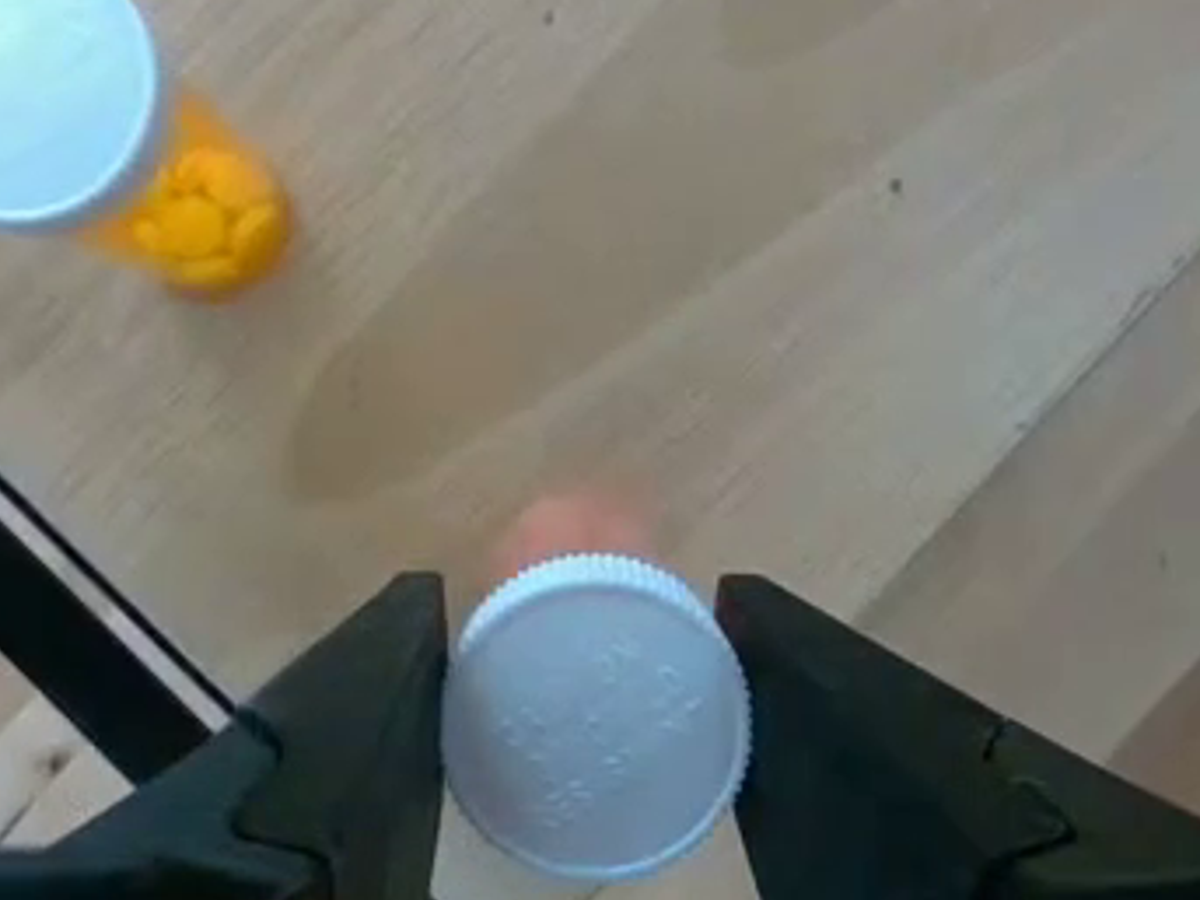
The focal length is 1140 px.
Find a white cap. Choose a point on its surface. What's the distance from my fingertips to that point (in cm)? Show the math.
Where the fingertips would meet: pixel (603, 633), depth ≈ 11.0 cm
White cap: pixel (589, 712), depth ≈ 9.2 cm
Forward = object depth − fingertip depth = 9.2 − 11.0 = -1.8 cm
Right of the fingertips ≈ -0.3 cm
Down from the fingertips ≈ 0.3 cm
Total distance = √(forward² + right² + down²) = √((-1.8)² + (-0.3)² + 0.3²) = 1.8 cm
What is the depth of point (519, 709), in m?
0.09
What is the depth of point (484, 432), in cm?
16.3
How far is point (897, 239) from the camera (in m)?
0.16
